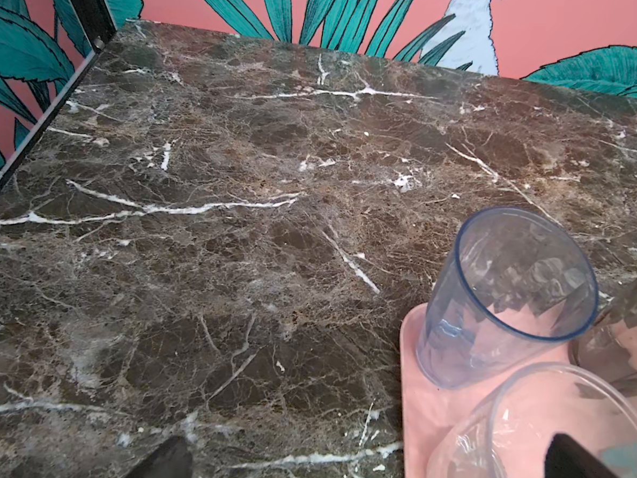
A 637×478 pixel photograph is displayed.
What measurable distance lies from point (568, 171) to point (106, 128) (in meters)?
0.565

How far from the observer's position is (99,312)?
12.82 inches

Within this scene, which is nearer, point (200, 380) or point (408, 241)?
point (200, 380)

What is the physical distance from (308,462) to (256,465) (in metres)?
0.036

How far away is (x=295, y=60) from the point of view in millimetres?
540

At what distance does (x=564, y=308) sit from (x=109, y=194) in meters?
0.409

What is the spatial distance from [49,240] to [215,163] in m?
0.163

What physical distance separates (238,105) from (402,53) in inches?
10.68

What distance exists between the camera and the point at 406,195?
0.408m

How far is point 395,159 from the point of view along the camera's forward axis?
44.0cm

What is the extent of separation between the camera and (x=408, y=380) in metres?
0.291

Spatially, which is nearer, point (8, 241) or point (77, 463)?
point (77, 463)

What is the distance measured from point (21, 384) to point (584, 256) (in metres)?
0.395

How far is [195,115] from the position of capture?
0.465m

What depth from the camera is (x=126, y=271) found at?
347 mm

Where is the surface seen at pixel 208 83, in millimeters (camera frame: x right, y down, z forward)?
(-139, -189, 499)

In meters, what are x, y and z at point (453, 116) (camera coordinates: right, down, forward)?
(0.190, -0.161, 0.490)

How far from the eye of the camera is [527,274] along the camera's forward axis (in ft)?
0.744

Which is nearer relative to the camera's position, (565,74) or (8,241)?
(8,241)

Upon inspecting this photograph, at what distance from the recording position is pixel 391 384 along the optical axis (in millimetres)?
295

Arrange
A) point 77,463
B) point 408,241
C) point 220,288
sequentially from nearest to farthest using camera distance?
point 77,463, point 220,288, point 408,241

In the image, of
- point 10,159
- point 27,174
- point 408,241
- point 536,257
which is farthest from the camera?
point 10,159

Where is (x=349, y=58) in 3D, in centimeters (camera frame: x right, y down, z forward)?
(5.0, -25.4, 55.1)
